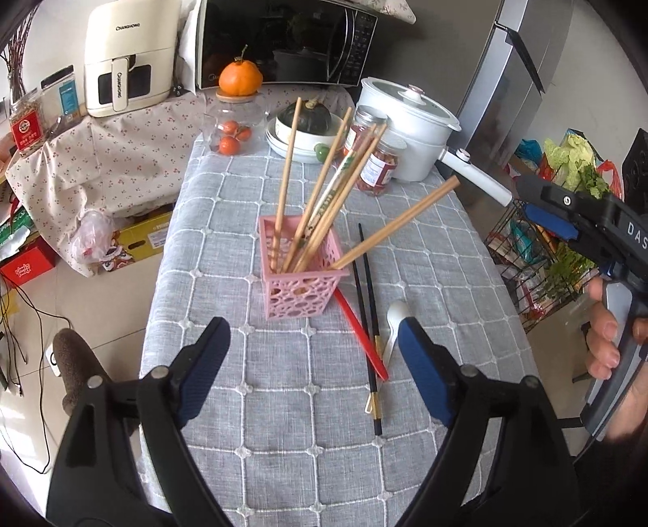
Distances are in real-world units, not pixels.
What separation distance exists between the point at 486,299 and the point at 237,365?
41.1cm

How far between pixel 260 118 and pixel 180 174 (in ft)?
0.869

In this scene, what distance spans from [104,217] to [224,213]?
14.02 inches

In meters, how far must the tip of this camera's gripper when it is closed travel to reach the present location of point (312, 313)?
0.162

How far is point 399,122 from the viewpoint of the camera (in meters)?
0.400

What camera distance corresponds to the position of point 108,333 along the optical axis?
0.462 metres

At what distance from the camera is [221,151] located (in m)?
0.442

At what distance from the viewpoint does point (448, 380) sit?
0.216ft

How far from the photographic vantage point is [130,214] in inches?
19.63

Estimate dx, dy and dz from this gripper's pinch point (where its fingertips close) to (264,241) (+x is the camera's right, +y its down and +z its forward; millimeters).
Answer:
(-44, -47, 94)

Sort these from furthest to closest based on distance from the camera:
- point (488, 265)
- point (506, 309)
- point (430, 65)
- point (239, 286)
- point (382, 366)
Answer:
1. point (430, 65)
2. point (488, 265)
3. point (506, 309)
4. point (239, 286)
5. point (382, 366)

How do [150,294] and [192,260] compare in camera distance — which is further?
[150,294]

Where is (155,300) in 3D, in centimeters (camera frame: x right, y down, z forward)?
(-20.2, 5.9, 26.9)

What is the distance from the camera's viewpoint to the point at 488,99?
1.442 ft

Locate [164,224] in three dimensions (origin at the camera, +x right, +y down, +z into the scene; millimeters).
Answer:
(-398, -81, 578)

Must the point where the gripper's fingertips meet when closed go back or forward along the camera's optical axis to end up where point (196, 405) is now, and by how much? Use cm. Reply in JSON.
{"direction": "back", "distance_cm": 6.2}

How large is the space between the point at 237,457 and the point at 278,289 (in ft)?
0.584

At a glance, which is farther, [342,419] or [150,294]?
[150,294]

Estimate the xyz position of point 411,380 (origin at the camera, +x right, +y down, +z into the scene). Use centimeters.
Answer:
(12.0, 15.3, 25.9)

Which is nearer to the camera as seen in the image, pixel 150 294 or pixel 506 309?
pixel 506 309

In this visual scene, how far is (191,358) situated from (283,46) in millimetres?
611

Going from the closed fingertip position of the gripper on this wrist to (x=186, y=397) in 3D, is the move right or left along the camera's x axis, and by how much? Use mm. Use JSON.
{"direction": "left", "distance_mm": 41}

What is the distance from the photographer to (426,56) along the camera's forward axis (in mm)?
517

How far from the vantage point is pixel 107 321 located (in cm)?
47.8

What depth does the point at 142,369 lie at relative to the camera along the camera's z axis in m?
0.211

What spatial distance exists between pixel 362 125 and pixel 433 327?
1.159ft

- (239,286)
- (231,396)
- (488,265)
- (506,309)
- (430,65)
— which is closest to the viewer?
(231,396)
